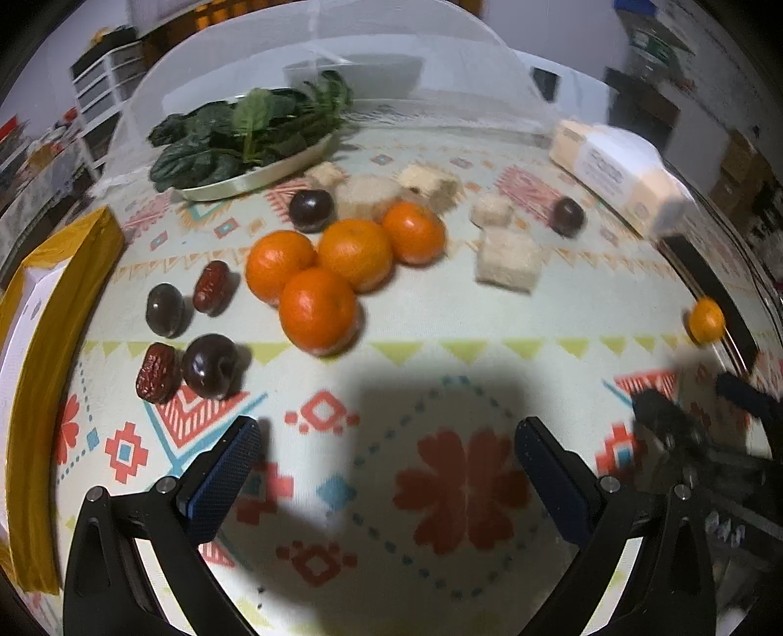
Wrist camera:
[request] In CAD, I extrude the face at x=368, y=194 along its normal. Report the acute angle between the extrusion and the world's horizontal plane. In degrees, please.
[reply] 85°.
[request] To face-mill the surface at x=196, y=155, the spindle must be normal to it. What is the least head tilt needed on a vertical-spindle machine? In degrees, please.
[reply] 49°.
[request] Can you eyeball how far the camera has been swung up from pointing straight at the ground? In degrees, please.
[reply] 35°.
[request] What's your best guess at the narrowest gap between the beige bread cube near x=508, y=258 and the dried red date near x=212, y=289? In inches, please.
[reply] 5 inches.
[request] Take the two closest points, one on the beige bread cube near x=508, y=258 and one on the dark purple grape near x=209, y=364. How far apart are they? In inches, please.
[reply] 5 inches.
